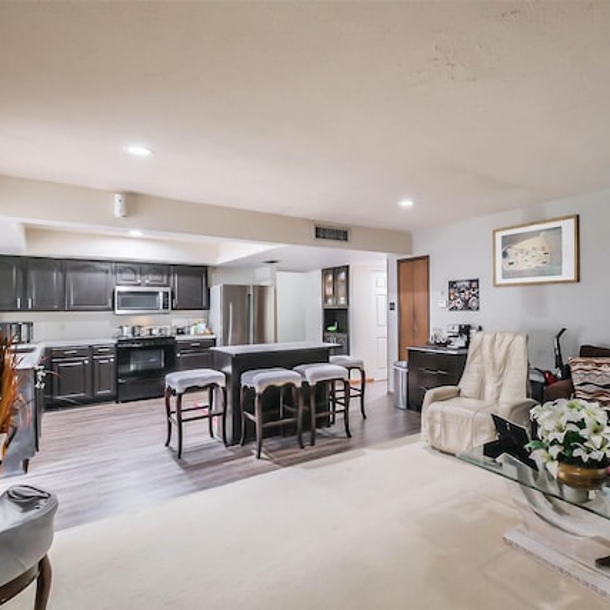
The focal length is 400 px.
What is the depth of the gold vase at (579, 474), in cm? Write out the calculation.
Opposite edges: (557, 471), (608, 476)
Actual span ≈ 24.9 cm
Span in the image = √((608 - 557)² + (476 - 471)²) = 51 px
Depth = focal length × actual span / span in the image = 400 × 24.9 / 51 = 195.3 cm
